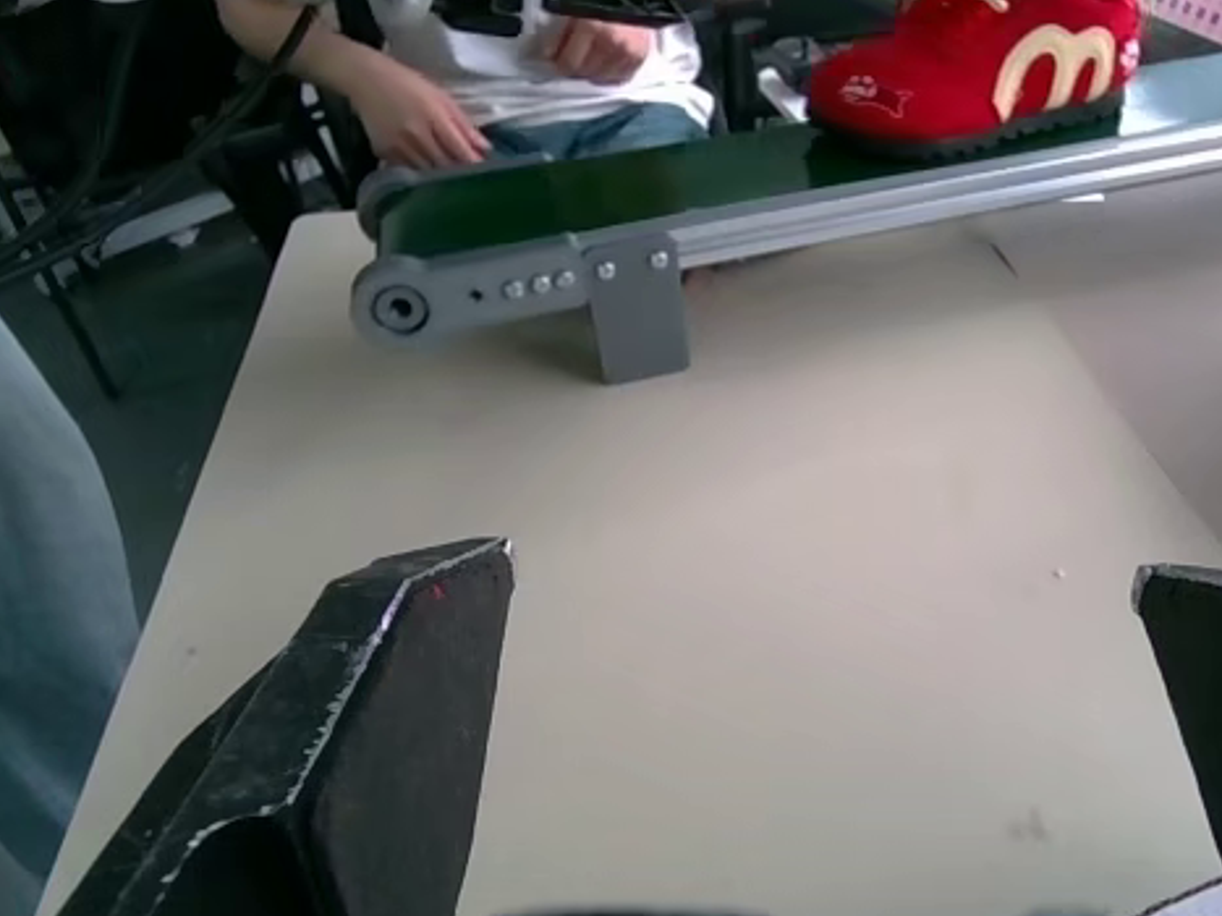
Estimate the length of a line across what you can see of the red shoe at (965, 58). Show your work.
True span ≈ 14.2 cm
Opposite edges: (817, 68), (1138, 47)
Span in the image = √((1138 − 817)² + (68 − 47)²) = 322 px
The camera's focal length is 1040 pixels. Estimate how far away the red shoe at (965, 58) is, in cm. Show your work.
Distance from the camera = focal length × true span / span in the image = 1040 × 14.2 / 322 = 45.9 cm
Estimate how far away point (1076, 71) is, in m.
0.44
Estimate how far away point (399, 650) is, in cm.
7.2
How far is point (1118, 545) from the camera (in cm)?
34.3
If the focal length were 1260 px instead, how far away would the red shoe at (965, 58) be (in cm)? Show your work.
Distance from the camera = focal length × true span / span in the image = 1260 × 14.2 / 322 = 55.6 cm
